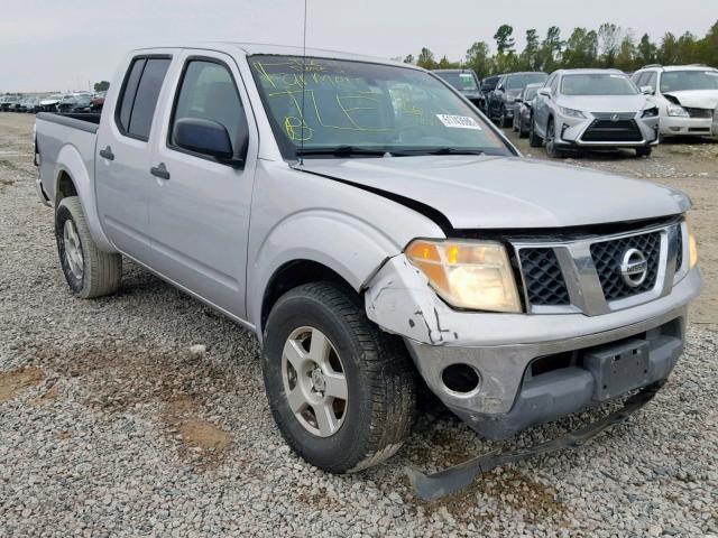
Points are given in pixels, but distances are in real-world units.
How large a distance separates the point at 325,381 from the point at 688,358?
7.92 feet

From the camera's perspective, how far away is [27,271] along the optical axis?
19.1 ft

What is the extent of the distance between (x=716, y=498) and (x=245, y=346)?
2592 millimetres

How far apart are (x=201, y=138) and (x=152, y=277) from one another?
2852mm

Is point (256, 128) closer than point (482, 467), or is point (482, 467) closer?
point (482, 467)

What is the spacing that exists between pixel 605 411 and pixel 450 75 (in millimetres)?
15493

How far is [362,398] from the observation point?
2387mm

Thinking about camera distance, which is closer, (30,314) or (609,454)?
(609,454)

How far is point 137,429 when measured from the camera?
310 centimetres

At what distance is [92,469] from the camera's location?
2.78 meters

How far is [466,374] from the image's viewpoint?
2.30 metres

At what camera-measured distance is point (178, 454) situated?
9.51 ft

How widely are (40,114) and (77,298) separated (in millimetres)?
1641

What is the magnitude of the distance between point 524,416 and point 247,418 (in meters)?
1.47

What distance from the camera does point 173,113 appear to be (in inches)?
146

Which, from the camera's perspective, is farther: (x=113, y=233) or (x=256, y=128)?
(x=113, y=233)

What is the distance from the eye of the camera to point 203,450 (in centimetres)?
294

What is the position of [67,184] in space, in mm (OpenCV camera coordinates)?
(-2189, -637, 5086)

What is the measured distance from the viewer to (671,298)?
99.7 inches

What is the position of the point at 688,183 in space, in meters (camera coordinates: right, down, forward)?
(4.96, -1.29, 10.19)

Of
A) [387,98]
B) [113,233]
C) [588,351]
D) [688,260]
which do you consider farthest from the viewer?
[113,233]

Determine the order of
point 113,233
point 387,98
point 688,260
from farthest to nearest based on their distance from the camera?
point 113,233 → point 387,98 → point 688,260

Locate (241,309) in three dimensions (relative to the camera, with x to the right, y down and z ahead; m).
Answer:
(-0.54, 0.19, 3.14)
